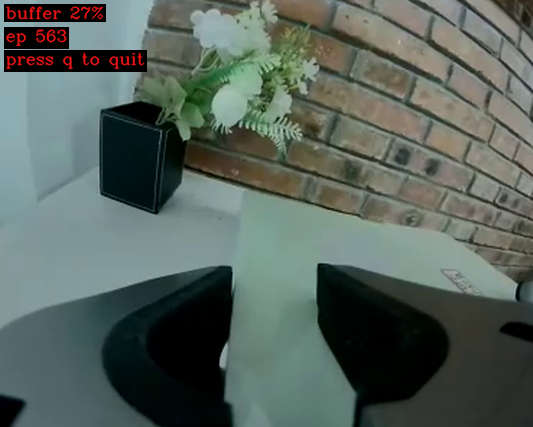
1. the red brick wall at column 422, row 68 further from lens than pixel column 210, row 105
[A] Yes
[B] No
A
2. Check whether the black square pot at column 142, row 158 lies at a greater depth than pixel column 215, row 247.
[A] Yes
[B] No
B
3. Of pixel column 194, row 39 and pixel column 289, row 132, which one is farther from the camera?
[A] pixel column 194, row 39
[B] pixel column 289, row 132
A
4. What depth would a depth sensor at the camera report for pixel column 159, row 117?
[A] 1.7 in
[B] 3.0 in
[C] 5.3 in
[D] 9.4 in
D
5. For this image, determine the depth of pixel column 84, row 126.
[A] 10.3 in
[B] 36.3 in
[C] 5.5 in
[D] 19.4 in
A
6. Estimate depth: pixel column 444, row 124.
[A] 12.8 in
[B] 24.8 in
A
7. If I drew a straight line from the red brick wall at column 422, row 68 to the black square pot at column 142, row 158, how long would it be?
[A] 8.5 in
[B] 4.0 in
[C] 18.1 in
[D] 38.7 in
C
